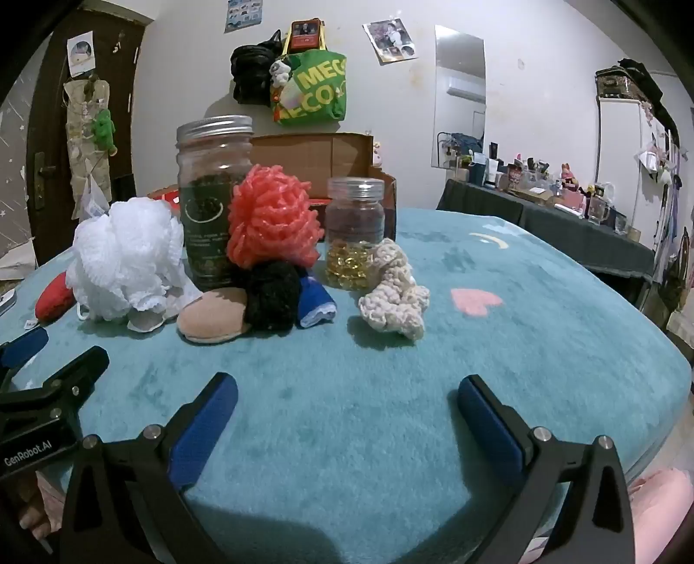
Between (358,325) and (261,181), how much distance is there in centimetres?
9.9

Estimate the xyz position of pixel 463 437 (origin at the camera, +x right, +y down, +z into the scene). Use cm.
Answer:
(4.6, 5.5, 8.9)

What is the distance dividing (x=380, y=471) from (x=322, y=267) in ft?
0.576

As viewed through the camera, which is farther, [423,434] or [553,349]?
[553,349]

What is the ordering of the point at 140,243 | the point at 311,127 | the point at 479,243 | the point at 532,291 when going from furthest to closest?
the point at 311,127, the point at 479,243, the point at 532,291, the point at 140,243

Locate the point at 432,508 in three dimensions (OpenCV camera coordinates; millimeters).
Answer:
(28, 68, 65)

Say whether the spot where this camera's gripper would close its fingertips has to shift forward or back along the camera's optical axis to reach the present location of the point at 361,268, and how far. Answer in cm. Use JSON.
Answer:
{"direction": "forward", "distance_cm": 6.1}

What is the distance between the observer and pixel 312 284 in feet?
0.534

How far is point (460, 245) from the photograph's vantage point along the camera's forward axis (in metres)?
0.307

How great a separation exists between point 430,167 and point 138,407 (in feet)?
4.667

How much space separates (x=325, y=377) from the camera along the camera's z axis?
11.9 centimetres

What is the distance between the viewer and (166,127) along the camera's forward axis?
988mm

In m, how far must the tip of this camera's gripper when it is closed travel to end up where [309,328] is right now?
0.038

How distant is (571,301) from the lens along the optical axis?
0.626 ft

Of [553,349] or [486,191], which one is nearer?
[553,349]

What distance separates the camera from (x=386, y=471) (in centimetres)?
7.9

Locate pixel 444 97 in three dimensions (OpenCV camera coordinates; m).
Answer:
(0.490, -1.034, 0.990)

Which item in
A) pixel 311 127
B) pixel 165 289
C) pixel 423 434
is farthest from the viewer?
pixel 311 127

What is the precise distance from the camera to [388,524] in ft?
0.200

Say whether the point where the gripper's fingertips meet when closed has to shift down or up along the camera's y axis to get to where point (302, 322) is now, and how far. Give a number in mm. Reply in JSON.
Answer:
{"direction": "up", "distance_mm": 24}

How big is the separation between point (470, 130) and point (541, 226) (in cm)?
77.2

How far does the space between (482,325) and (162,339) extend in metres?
0.203

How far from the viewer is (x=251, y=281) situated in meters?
0.140

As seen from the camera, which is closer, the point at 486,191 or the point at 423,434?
the point at 423,434

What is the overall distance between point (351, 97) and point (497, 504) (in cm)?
141.5

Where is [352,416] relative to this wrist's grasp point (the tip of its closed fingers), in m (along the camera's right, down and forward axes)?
(0.001, 0.010, -0.029)

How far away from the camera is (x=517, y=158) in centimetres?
112.4
